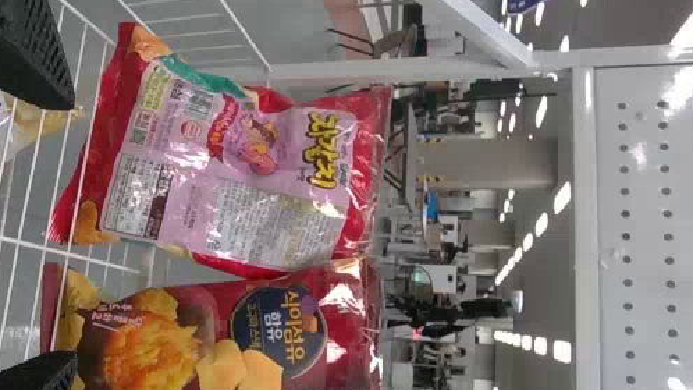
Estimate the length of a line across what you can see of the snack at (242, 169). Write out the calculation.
Real size ~ 21.9 cm
Edges: (92, 132), (374, 203)
Apparent size = sqrt((374 - 92)**2 + (203 - 132)**2) = 291 px
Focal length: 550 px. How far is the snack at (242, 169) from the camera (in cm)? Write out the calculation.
Depth = focal length * real size / apparent size = 550 * 21.9 / 291 = 41.4 cm
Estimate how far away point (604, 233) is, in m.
0.375
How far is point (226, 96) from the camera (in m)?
0.417
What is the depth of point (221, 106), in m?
0.407
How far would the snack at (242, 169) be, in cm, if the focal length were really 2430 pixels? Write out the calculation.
Depth = focal length * real size / apparent size = 2430 * 21.9 / 291 = 182.9 cm
